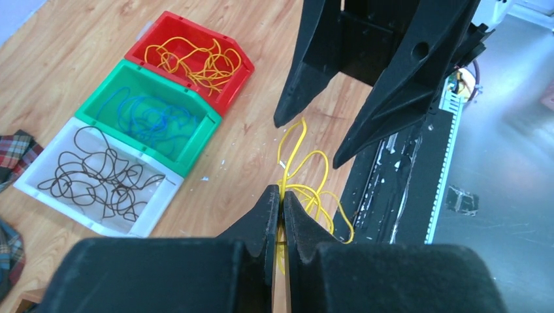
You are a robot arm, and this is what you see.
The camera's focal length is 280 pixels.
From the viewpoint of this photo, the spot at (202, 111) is forty-seven centimetres away.
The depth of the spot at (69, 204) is forty centimetres.
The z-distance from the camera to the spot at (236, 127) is fifty-two centimetres.
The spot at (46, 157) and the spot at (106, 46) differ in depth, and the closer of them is the spot at (46, 157).
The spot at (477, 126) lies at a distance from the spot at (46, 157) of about seventy-four centimetres.
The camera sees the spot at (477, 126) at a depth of fifty-five centimetres.
